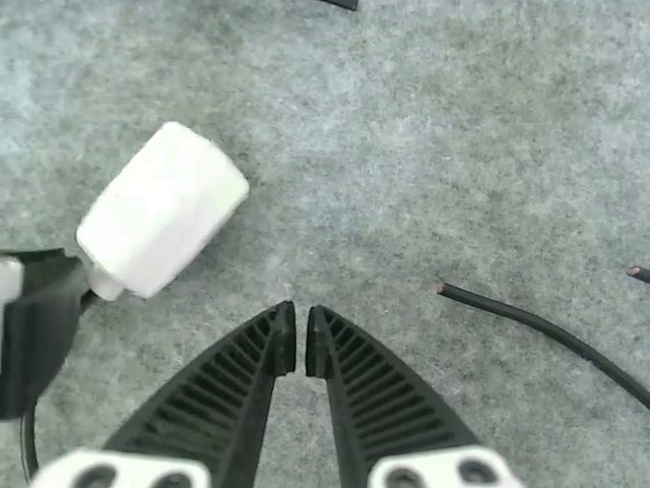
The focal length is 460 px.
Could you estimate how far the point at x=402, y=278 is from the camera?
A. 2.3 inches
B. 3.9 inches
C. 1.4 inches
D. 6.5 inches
D.
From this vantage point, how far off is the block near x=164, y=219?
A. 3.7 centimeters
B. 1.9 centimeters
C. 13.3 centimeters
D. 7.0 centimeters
C.
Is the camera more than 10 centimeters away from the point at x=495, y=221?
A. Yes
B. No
A.
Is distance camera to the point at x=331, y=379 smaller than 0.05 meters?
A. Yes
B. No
B.
